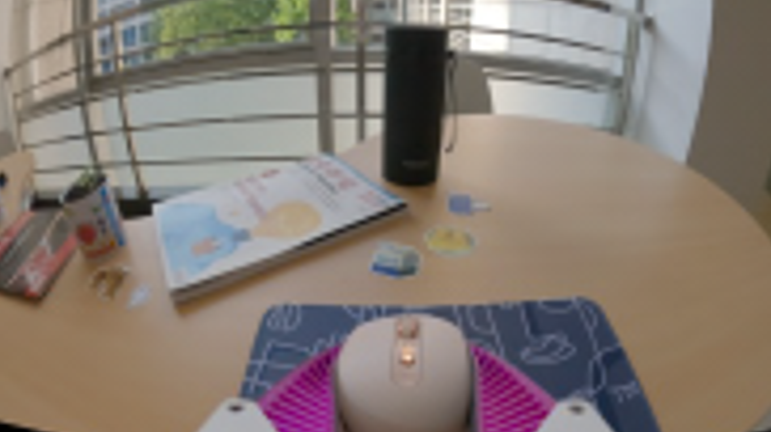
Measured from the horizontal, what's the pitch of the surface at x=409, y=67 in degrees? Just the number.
90
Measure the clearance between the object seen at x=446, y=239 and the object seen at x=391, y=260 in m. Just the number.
0.020
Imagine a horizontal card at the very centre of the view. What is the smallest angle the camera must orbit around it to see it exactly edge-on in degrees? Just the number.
33
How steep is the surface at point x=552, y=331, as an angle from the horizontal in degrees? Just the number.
0
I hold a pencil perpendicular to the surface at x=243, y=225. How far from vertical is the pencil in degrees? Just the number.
0
